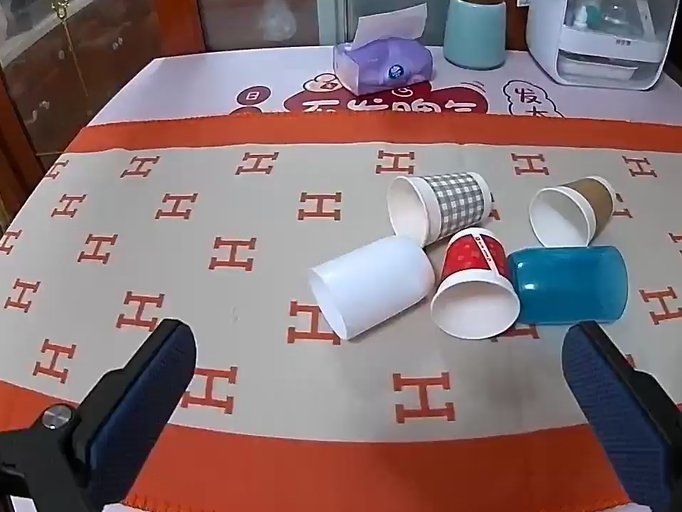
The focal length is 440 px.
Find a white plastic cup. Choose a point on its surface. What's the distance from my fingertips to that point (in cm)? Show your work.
Where the fingertips would meet: at (372, 315), depth ~ 13.1 cm
White plastic cup: at (369, 284), depth ~ 33.7 cm
Ahead = object depth - fingertip depth = 33.7 - 13.1 = 20.6 cm
Right of the fingertips ~ -0.3 cm
Down from the fingertips ~ 3.0 cm
Straight-line distance = sqrt(ahead**2 + right**2 + down**2) = sqrt(20.6**2 + (-0.3)**2 + 3.0**2) = 20.8 cm
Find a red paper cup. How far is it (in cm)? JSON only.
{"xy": [476, 301], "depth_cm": 34.1}
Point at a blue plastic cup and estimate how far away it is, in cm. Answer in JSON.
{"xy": [563, 284], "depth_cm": 33.5}
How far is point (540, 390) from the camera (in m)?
0.31
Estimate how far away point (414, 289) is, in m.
0.35
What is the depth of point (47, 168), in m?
1.10
